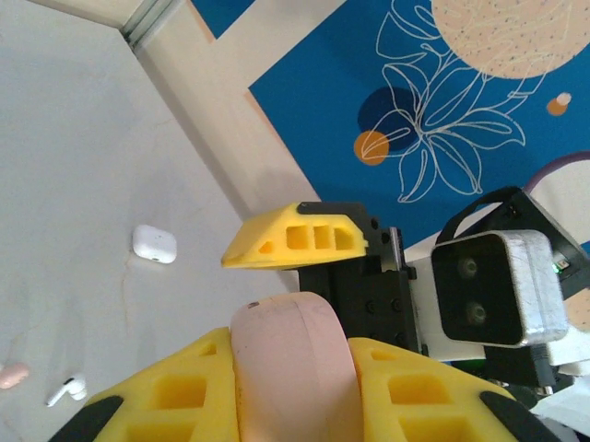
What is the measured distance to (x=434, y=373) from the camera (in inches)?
2.65

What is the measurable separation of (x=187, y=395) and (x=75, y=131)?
1.676ft

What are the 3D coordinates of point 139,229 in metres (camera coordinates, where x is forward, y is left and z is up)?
(0.454, 0.196, -0.012)

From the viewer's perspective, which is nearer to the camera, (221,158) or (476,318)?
(476,318)

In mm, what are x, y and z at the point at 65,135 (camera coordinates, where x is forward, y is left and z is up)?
(458, 293, 108)

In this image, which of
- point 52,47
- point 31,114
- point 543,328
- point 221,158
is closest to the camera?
point 543,328

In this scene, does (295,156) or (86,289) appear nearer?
(86,289)

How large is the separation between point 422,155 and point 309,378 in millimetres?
614

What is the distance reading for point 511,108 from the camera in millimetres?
564

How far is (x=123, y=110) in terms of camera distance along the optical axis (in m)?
0.571

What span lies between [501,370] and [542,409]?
205 mm

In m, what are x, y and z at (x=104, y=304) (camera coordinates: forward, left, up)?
(0.384, 0.204, -0.090)

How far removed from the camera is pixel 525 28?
534 millimetres

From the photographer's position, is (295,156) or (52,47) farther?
(295,156)

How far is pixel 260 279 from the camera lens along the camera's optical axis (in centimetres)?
63.3

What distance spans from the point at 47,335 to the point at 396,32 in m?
0.630

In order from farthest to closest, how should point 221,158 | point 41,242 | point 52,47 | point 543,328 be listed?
point 221,158
point 52,47
point 41,242
point 543,328

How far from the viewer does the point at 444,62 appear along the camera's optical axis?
0.579 metres

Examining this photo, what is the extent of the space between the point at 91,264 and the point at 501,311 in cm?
40.0

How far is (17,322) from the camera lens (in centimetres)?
31.2

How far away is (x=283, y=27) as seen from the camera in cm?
65.1

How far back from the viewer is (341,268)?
204mm
